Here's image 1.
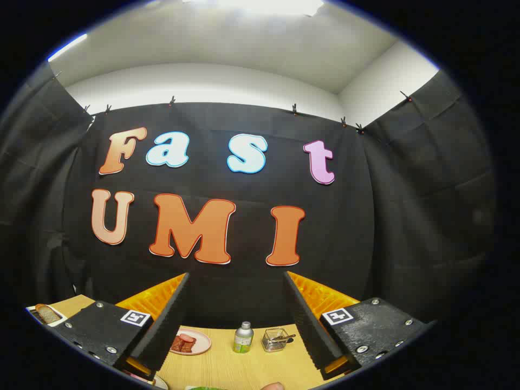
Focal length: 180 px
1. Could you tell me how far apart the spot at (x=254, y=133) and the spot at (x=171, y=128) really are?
46 centimeters
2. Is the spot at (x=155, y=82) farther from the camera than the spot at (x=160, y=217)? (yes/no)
yes
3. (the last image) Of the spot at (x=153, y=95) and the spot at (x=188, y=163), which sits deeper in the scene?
the spot at (x=153, y=95)
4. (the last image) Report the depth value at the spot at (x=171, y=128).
83 centimeters
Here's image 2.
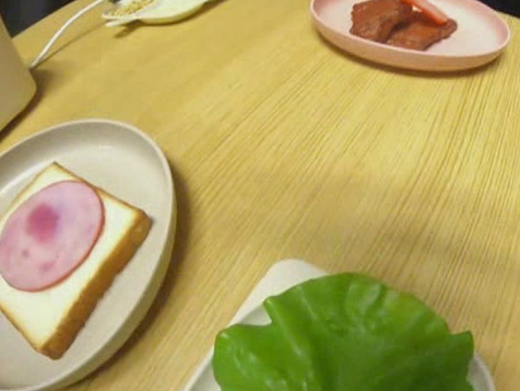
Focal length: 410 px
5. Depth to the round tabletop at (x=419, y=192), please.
25 centimeters
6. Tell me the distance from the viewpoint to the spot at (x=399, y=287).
21 centimeters
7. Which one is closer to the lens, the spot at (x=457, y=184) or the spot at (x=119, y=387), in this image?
the spot at (x=119, y=387)
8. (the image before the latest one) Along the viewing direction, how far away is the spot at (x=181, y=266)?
62 centimeters
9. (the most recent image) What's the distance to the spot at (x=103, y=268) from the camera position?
21 centimeters
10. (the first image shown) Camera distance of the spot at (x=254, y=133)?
88 centimeters
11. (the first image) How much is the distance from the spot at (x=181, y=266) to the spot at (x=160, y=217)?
26 centimeters
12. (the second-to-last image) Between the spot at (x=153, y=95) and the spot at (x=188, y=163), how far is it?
148 centimeters
